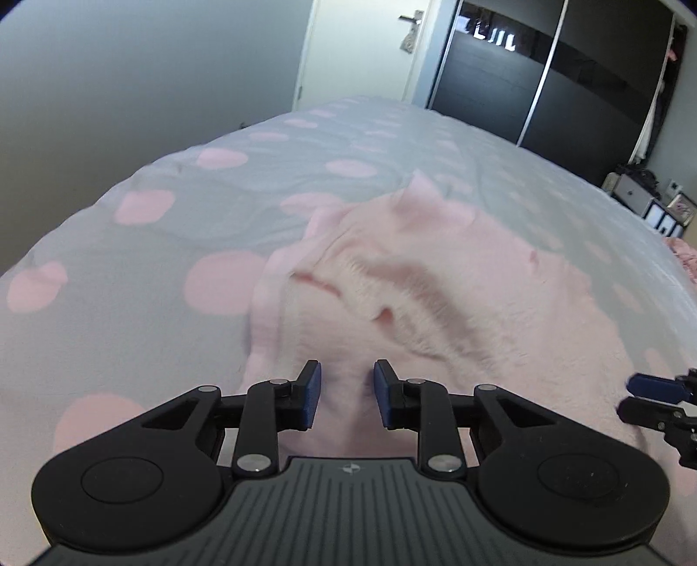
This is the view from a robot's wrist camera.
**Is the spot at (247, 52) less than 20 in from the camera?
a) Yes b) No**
b)

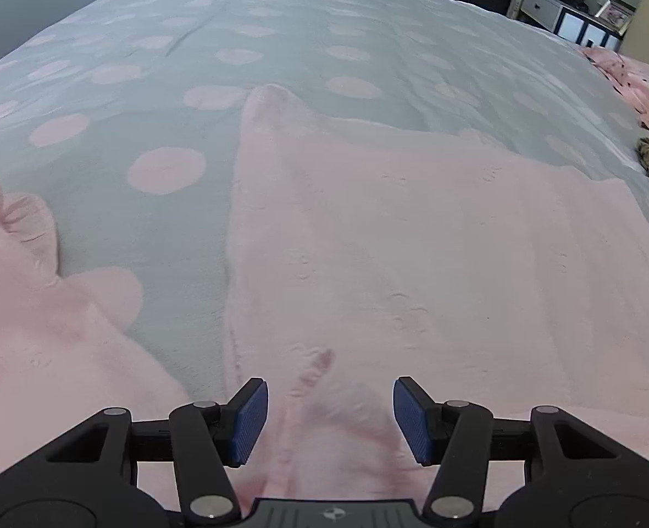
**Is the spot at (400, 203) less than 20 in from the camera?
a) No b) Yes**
b)

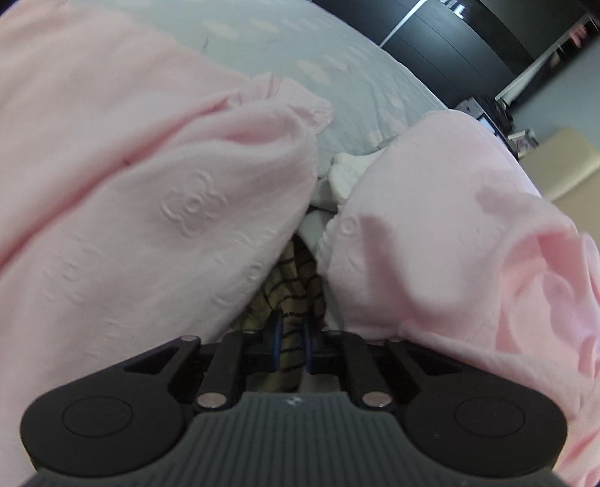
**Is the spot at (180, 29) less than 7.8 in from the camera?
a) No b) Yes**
a)

